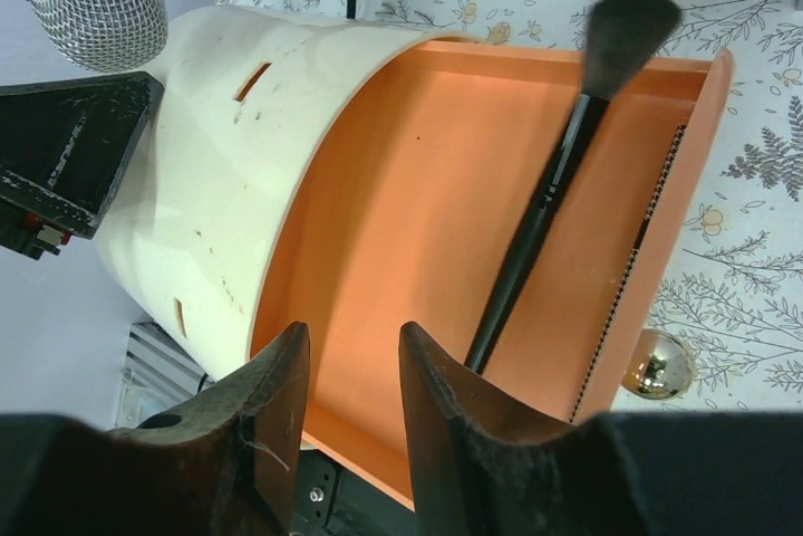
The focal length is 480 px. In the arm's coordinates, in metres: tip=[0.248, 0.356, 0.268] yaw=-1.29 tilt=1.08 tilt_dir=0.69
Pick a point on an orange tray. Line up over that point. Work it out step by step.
Orange tray: pixel (425, 168)
Where the gripper would land: (465, 324)
Error right in the image: about -0.016 m
Error up in the image: about 0.072 m
Image right, in the arm's axes = (cos(yaw), sin(yaw)) = (cos(-1.29), sin(-1.29)) = (0.277, -0.961)
Image up, in the arm's axes = (-sin(yaw), cos(yaw)) = (0.961, 0.277)
Move = error right * image right + error up * image up = -0.016 * (0.277, -0.961) + 0.072 * (0.961, 0.277) = (0.065, 0.035) m
New position = tip + move = (0.248, 0.356) + (0.065, 0.035) = (0.313, 0.391) m
Distance to move = sqrt(0.065^2 + 0.035^2) = 0.074 m
Lined up already (within 0.02 m)? 0.074 >= 0.02, so no
